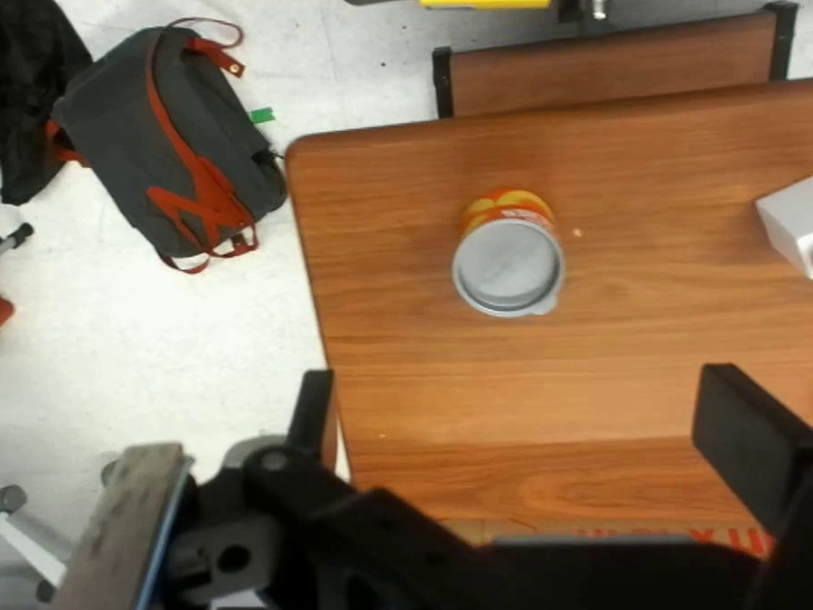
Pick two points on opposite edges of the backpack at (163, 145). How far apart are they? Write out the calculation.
True size ≈ 38.1 cm
Edges: (132, 36), (194, 254)
Size in the image = sqrt((194 - 132)^2 + (254 - 36)^2) = 227 px
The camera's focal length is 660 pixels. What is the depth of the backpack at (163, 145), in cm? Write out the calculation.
Depth = focal length * true size / size in the image = 660 * 38.1 / 227 = 110.8 cm
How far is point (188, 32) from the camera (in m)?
1.093
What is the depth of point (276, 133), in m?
1.192
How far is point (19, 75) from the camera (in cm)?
113.6
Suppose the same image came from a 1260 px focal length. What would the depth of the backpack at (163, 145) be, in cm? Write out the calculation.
Depth = focal length * true size / size in the image = 1260 * 38.1 / 227 = 211.5 cm
